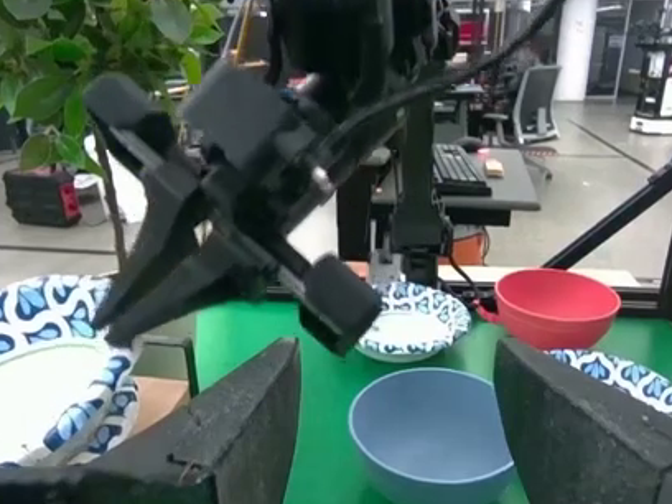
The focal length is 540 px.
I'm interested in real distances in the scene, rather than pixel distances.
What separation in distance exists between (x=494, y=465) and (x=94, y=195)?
4.28 meters

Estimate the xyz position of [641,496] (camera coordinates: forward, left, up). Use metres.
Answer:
(0.060, -0.036, -0.028)

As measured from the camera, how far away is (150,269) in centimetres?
26.1

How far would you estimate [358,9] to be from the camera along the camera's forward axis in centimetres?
24.4

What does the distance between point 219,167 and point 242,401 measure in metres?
0.20

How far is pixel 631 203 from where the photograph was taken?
72.8 cm

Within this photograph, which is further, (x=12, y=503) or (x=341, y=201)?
(x=341, y=201)

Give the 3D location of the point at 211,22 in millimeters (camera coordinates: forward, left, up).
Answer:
(423, 97, 179)

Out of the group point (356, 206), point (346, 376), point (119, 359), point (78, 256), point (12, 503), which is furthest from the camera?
point (78, 256)

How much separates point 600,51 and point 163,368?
5.61m

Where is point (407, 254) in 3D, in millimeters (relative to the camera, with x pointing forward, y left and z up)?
(782, -105, -4)

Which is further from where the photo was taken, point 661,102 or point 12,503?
point 661,102

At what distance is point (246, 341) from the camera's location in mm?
726

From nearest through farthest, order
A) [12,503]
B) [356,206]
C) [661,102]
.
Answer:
[12,503], [356,206], [661,102]

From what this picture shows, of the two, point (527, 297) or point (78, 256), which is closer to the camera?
point (527, 297)

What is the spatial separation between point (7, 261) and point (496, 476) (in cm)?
357.2

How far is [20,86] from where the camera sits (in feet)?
1.31

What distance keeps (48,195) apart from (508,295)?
3809 mm

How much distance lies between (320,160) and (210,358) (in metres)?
0.51

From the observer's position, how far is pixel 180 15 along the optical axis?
1.290 ft

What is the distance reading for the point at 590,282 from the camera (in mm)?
720

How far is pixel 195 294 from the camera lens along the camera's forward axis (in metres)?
0.26

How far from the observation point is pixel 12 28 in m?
0.37
